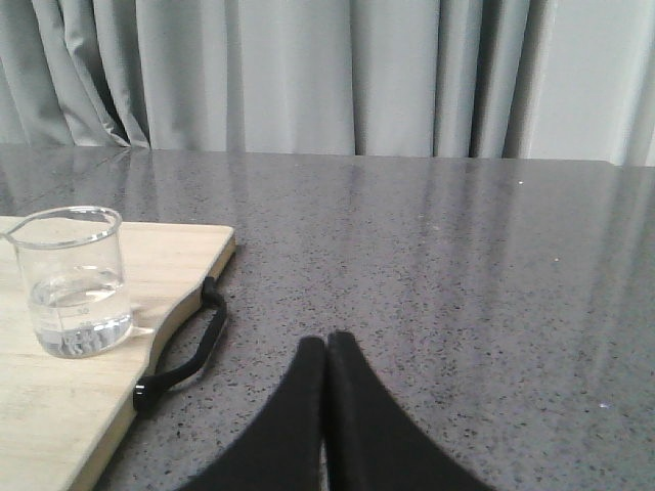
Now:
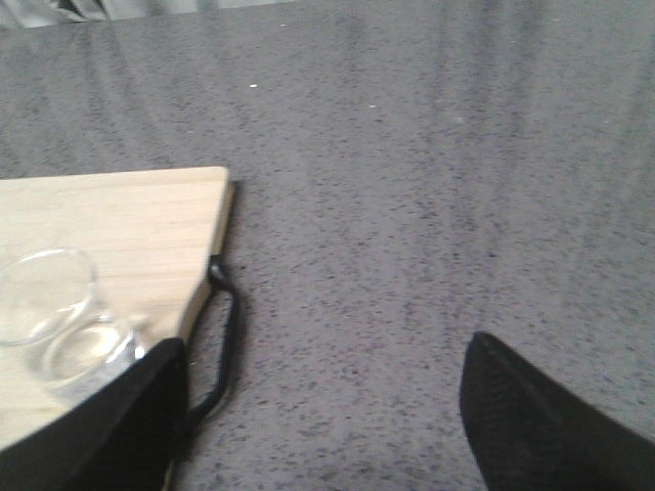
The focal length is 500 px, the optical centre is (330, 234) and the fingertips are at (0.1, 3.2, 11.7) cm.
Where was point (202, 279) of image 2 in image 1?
[195, 289]
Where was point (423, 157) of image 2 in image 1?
[403, 245]
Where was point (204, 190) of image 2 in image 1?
[210, 238]
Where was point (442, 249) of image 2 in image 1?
[414, 300]
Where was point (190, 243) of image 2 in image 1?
[191, 266]
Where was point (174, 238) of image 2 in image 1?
[177, 262]
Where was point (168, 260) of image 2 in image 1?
[169, 274]
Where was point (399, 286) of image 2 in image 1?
[372, 319]
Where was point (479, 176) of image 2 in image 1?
[450, 260]
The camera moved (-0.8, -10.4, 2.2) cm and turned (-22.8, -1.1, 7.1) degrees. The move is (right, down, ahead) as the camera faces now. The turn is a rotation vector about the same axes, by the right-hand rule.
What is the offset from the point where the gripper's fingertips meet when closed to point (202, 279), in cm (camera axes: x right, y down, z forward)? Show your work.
Match in image 1: (195, 289)
Lens distortion: small
Without the rotation = (195, 289) rotated by (22.8, 1.1, -7.1) degrees = (197, 103)
Disparity in y = 103 - 279 = -176 px
Pixels from centre = 103 - 234 = -131 px
Depth = (focal length * move down - pixels from centre * move ahead) / disparity = (500 * (-10.4) - (-131) * 2.2) / (-176) = (-5200 - (-288.2)) / (-176) = -4911.8 / (-176) = 27.9 cm
Right of the camera = (x - centre x) * depth / focal length = (202 - 330) * 27.9 / 500 = -7.1 cm
Down from the camera = (y - centre y) * depth / focal length = (279 - 234) * 27.9 / 500 = 2.5 cm
From the fingertips = (right, down, depth) - fingertips = (-7.1, 2.5, 27.9) - (0.1, 3.2, 11.7) = (-7.2, -0.7, 16.2) cm
Between the fingers? no
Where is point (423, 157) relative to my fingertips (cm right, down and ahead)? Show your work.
Match in image 1: (403, 245)
Lens distortion: small
Without the rotation = (403, 245) rotated by (22.8, 1.1, -7.1) degrees = (407, 26)
Disparity in y = 26 - 157 = -131 px
Pixels from centre = 26 - 234 = -208 px
Depth = (focal length * move down - pixels from centre * move ahead) / disparity = (500 * (-10.4) - (-208) * 2.2) / (-131) = (-5200 - (-457.6)) / (-131) = -4742.4 / (-131) = 36.2 cm
Right of the camera = (x - centre x) * depth / focal length = (423 - 330) * 36.2 / 500 = 6.7 cm
Down from the camera = (y - centre y) * depth / focal length = (157 - 234) * 36.2 / 500 = -5.6 cm
From the fingertips = (right, down, depth) - fingertips = (6.7, -5.6, 36.2) - (0.1, 3.2, 11.7) = (6.6, -8.8, 24.5) cm
Between the fingers? no
